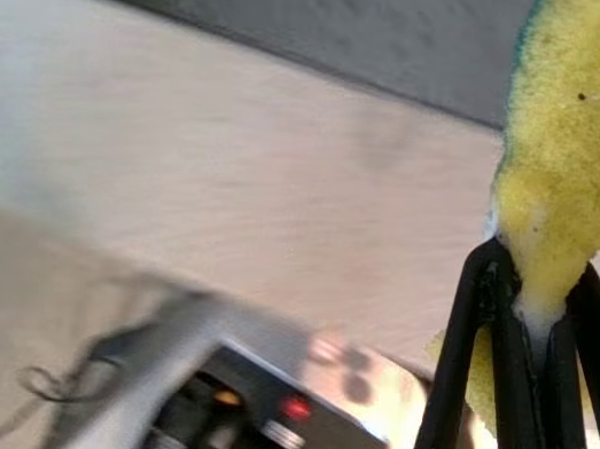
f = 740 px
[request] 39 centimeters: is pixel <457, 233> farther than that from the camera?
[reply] Nope.
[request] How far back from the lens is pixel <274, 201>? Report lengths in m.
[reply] 0.320 meters.
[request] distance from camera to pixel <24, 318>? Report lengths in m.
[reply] 1.473 meters.
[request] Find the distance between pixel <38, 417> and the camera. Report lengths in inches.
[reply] 56.9 inches.
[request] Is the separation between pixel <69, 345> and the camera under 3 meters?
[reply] Yep.
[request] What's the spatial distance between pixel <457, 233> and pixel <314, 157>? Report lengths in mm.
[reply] 67 millimeters.
